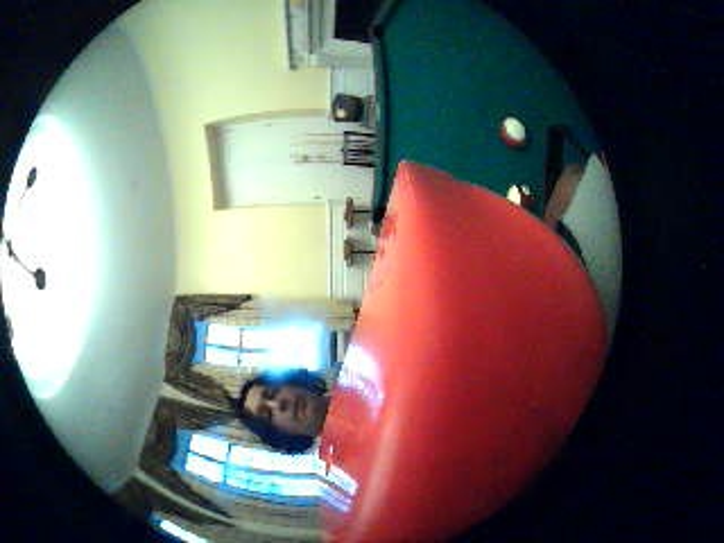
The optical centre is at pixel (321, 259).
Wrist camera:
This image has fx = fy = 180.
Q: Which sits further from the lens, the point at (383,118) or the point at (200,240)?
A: point at (200,240)
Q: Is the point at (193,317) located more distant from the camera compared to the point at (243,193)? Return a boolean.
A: False
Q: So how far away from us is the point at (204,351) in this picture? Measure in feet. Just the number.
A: 8.9
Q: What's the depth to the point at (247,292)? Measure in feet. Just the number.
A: 8.7
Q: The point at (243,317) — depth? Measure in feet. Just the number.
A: 7.9
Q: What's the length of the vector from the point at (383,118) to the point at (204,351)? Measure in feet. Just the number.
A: 13.3
